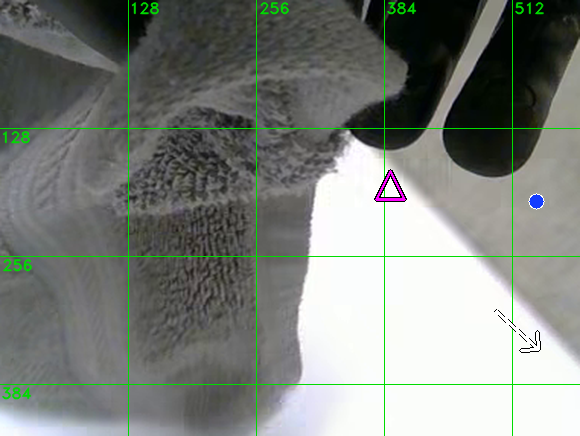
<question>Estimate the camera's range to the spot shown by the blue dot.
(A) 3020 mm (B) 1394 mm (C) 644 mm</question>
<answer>C</answer>
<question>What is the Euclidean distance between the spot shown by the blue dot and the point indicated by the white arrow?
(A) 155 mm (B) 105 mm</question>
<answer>A</answer>
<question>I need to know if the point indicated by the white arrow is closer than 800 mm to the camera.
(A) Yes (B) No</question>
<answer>A</answer>
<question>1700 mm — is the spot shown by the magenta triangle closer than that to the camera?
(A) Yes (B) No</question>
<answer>A</answer>
